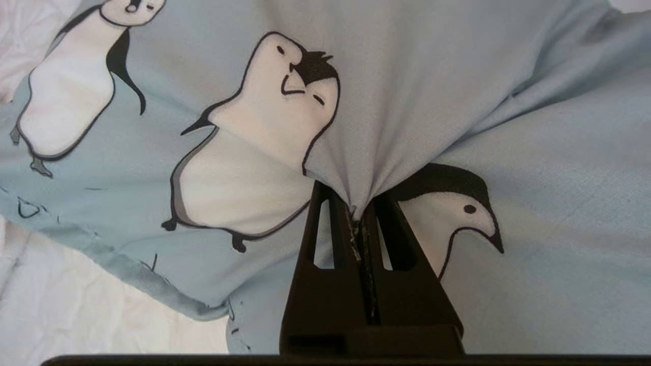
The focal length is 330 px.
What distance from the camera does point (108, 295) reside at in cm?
84.1

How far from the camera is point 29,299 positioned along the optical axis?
102.9 centimetres

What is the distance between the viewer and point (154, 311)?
75.2cm

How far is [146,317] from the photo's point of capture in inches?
30.04

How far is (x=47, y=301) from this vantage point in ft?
3.216

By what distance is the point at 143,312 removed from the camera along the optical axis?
2.527 ft

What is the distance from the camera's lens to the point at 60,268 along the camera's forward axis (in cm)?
95.9

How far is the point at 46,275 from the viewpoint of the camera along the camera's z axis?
99.3 centimetres
